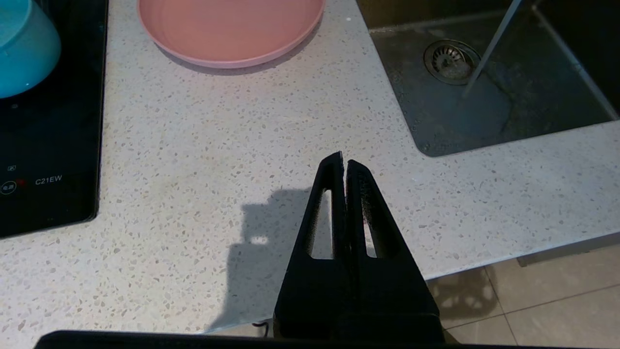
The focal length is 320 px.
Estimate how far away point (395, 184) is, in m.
0.28
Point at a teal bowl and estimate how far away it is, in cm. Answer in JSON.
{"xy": [29, 34], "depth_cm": 27.1}
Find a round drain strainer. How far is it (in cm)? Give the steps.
Pixel: (451, 58)
Edge pixels: (428, 47), (471, 74)
Size in the image = √((471 - 428)² + (74 - 47)²) = 51 px
Real size ≈ 10.3 cm
Distance = focal length · real size / size in the image = 320 · 10.3 / 51 = 64.6 cm
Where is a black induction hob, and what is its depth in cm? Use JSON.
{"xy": [52, 115], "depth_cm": 29.5}
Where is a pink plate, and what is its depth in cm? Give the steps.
Pixel: (218, 33)
Edge pixels: (148, 34), (308, 34)
Size in the image = 308 - 148 = 160 px
Real size ≈ 15.8 cm
Distance = focal length · real size / size in the image = 320 · 15.8 / 160 = 31.6 cm
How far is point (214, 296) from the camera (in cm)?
24.0
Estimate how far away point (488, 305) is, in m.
0.96
